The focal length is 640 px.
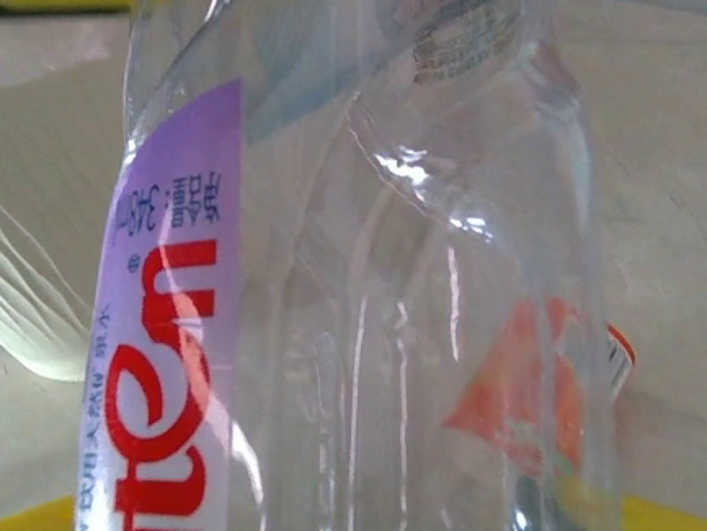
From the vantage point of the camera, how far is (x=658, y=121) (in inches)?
18.32

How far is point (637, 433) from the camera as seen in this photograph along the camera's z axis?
301 mm

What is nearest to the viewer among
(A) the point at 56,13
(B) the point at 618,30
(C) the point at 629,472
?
(A) the point at 56,13

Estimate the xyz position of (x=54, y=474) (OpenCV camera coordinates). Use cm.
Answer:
(-17.8, 12.5, 37.3)

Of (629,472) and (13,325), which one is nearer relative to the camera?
(629,472)

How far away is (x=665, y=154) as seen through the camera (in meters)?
0.439

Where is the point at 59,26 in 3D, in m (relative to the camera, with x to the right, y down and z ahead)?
(-0.123, -0.100, 0.263)

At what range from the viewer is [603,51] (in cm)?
55.4

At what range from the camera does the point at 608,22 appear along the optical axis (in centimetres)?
58.6

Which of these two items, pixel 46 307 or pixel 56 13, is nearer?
pixel 56 13

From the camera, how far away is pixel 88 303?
0.373 metres

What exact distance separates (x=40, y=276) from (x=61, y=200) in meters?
0.053

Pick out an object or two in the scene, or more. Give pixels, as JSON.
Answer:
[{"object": "purple label", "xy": [167, 414]}]

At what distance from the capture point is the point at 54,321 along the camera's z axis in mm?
376

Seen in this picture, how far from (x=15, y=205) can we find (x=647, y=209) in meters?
0.365

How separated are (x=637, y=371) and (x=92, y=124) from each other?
0.980 feet

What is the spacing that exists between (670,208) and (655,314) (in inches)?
3.46

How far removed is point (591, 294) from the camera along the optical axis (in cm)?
35.7
